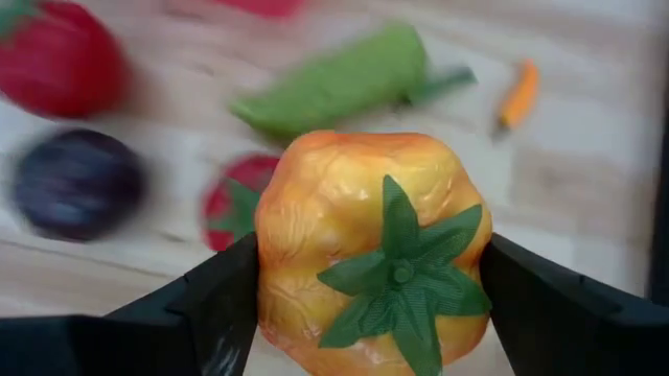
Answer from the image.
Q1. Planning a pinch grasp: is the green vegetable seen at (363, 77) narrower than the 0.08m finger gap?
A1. yes

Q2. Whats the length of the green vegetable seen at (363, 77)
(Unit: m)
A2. 0.117

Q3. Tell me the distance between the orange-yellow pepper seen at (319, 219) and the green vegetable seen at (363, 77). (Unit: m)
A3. 0.140

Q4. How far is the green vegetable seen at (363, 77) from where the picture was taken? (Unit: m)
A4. 0.202

